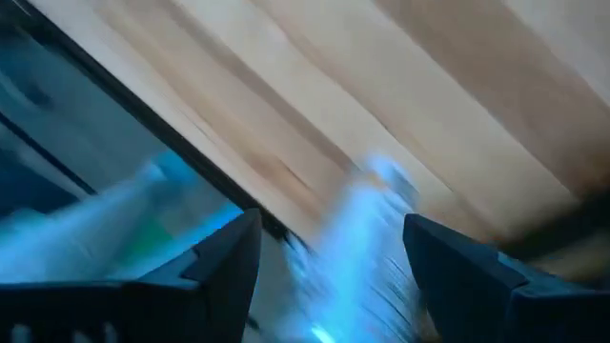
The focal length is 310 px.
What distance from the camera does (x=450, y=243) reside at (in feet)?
0.261

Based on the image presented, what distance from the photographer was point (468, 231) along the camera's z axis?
230 mm

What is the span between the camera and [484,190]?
0.700ft

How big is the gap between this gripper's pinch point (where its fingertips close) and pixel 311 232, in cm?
17.7

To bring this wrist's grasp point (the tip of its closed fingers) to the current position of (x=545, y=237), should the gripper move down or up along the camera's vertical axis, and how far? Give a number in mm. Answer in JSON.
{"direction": "down", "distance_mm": 26}

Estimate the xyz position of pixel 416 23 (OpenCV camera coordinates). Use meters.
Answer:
(0.063, -0.089, 0.184)

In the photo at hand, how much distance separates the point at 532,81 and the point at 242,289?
7.62 inches

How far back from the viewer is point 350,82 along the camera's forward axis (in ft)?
0.696

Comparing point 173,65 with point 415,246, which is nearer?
point 415,246

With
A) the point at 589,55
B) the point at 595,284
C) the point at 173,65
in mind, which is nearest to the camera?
the point at 589,55

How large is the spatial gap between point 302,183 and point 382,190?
0.218 ft

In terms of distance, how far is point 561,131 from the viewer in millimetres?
183

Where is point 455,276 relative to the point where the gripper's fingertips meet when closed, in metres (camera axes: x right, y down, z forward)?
(0.025, 0.008, -0.033)

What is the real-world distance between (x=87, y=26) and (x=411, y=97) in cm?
27.5

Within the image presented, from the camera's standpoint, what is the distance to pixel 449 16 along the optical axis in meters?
0.177

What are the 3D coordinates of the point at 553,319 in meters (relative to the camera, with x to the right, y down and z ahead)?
(0.039, 0.024, 0.050)

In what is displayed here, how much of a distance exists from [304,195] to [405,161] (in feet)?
0.295

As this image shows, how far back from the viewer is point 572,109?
6.95 inches

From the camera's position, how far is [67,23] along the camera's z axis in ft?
0.872

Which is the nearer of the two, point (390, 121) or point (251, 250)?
point (251, 250)

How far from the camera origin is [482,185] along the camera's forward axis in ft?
0.697

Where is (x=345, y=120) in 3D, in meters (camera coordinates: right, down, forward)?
(0.025, -0.037, 0.225)

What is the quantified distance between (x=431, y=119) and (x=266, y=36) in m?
0.127

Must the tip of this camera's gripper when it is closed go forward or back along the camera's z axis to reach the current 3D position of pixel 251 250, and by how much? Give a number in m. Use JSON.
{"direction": "back", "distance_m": 0.020}

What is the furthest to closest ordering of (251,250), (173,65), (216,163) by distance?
(216,163), (173,65), (251,250)

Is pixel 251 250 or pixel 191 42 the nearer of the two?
pixel 251 250

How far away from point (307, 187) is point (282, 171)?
0.082ft
